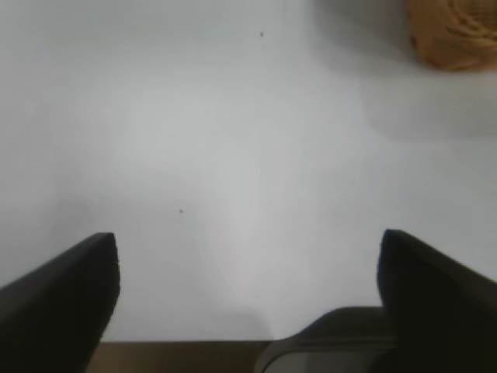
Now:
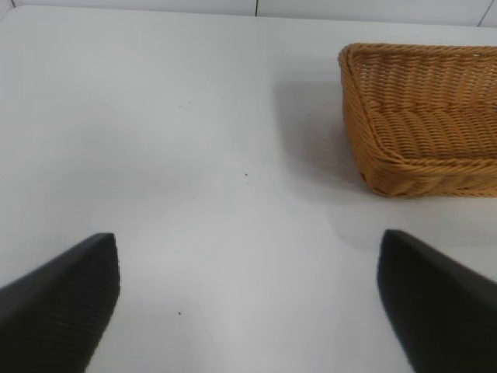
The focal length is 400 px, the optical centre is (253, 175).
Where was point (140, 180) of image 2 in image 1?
[131, 39]
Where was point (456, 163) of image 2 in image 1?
out of view
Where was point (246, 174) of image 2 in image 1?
[264, 33]
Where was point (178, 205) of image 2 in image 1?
[179, 75]
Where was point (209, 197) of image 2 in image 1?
[217, 65]
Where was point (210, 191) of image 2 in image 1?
[218, 57]
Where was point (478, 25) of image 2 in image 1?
out of view
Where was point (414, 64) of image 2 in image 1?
out of view
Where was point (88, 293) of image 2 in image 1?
on the gripper
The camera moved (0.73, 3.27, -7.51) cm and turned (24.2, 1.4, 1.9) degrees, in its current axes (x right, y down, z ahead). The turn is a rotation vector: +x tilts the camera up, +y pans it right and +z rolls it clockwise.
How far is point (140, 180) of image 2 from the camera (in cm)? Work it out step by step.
Same point in image 1: (131, 39)
Lens distortion: small
Without the rotation = (131, 39) rotated by (-24.2, -1.4, -1.9) degrees = (125, 217)
Disparity in y = 217 - 180 = 37 px
Pixels from centre = 217 - 175 = 42 px
Depth = (focal length * move down - pixels from centre * move ahead) / disparity = (400 * 3.27 - 42 * (-7.51)) / 37 = (1308 - (-315.42)) / 37 = 1623.42 / 37 = 43.9 cm
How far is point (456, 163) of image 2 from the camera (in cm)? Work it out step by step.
Same point in image 1: out of view, so can't triangulate
Estimated depth ≈ 36.9 cm
